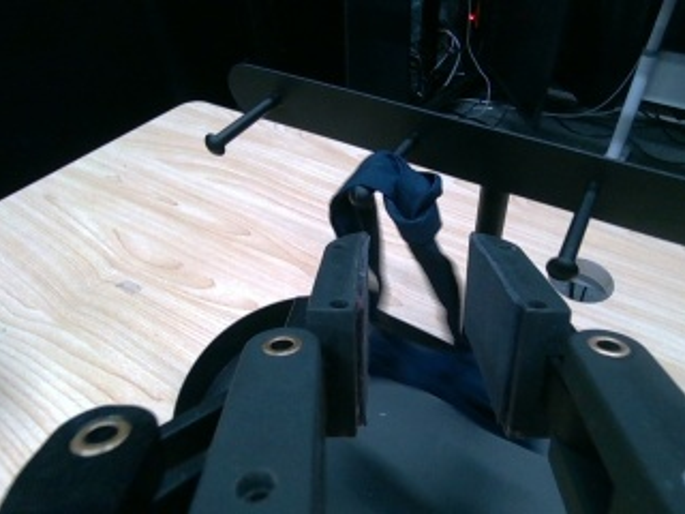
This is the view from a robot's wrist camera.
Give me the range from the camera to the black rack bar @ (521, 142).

It's roughly 15.1 centimetres from the lens.

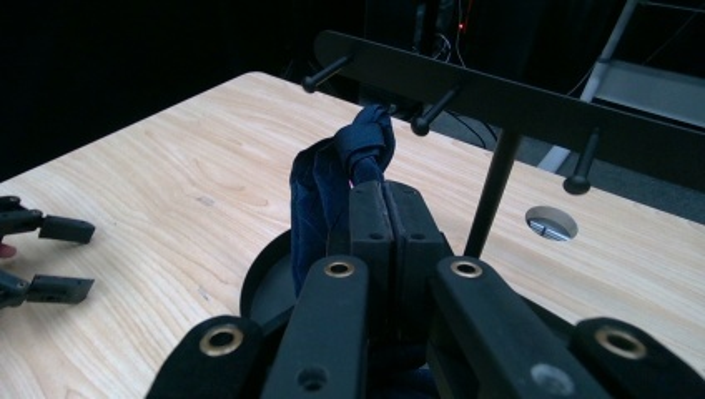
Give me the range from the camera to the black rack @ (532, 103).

It's roughly 16.6 centimetres from the lens.

